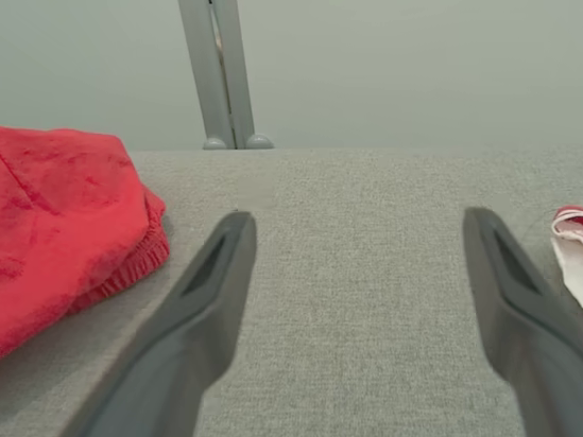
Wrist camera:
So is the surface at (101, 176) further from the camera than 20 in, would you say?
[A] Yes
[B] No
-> [B] No
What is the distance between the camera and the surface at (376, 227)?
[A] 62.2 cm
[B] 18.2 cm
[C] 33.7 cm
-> [C] 33.7 cm
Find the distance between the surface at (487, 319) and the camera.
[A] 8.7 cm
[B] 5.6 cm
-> [A] 8.7 cm
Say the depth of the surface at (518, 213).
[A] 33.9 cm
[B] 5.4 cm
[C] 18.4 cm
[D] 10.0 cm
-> [A] 33.9 cm
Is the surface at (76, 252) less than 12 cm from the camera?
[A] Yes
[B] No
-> [B] No
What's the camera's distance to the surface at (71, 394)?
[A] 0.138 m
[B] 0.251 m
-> [B] 0.251 m
